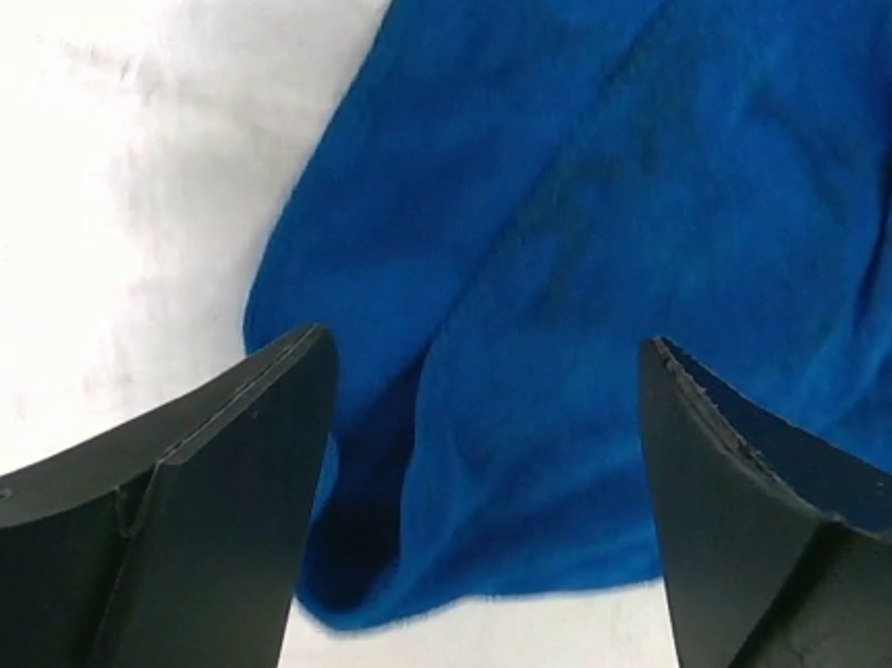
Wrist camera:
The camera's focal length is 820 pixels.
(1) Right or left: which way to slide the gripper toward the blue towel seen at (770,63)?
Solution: Right!
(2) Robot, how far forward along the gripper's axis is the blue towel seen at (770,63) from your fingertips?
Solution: Looks like 10.1 centimetres.
